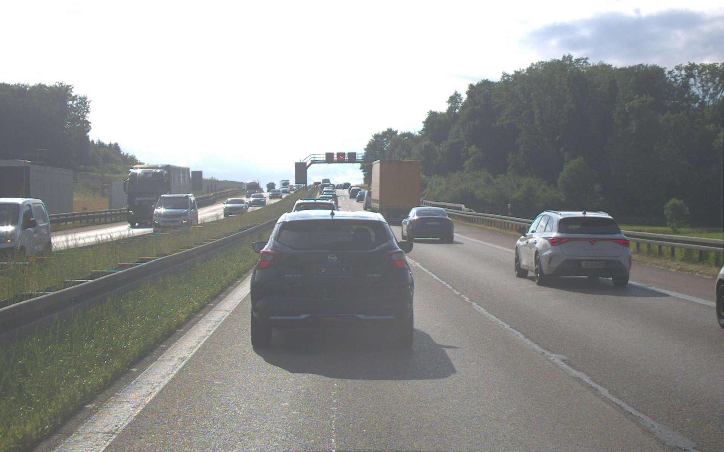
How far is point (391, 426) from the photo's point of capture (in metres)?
9.08

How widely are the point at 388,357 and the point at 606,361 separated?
7.17 feet

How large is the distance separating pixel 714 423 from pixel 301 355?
522cm

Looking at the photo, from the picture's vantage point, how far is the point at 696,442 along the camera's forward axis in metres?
8.69

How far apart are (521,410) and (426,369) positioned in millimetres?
2578

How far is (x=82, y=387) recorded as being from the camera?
32.0 feet

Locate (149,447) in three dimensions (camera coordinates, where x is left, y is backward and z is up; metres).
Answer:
(1.32, -8.14, -1.41)

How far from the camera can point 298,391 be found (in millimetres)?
10491

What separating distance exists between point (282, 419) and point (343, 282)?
12.7 ft

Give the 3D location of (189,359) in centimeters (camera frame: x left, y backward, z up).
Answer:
(168, -1279, -136)

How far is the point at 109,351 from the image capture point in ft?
36.8

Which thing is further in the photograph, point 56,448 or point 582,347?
point 582,347

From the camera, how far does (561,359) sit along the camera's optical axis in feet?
42.7

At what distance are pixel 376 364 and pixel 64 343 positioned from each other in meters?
3.38

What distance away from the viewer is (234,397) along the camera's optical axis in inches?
409

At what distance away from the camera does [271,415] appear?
9421mm

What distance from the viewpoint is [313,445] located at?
822 cm

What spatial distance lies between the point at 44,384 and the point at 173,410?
96 cm

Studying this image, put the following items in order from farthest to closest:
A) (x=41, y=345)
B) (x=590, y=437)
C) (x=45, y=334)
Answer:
(x=41, y=345)
(x=45, y=334)
(x=590, y=437)

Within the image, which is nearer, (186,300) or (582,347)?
(582,347)

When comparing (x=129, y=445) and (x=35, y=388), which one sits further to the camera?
(x=35, y=388)

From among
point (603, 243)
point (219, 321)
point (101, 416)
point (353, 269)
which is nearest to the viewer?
point (101, 416)

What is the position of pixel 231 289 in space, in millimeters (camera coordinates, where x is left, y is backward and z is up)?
(2226, -22495, -1183)
